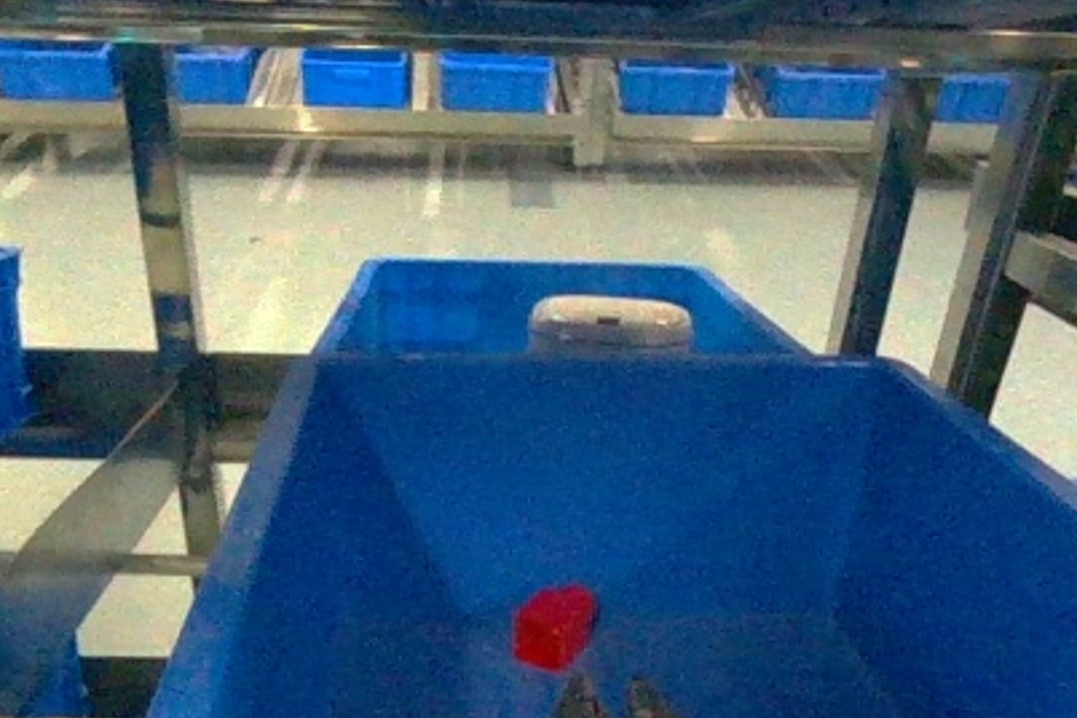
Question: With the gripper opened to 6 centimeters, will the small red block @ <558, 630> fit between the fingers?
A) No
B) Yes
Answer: B

